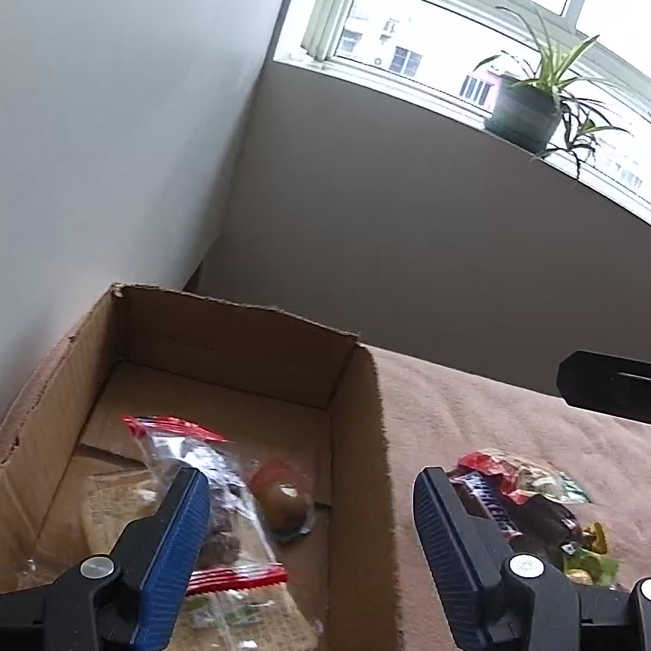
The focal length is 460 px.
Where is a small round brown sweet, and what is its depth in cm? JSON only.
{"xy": [284, 508], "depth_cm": 23.7}
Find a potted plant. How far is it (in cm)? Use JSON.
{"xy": [536, 100], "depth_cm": 64.3}
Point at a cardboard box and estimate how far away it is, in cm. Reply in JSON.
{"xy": [284, 385], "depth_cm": 30.9}
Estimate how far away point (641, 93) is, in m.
1.079
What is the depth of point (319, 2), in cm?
105.2
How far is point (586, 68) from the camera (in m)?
1.083
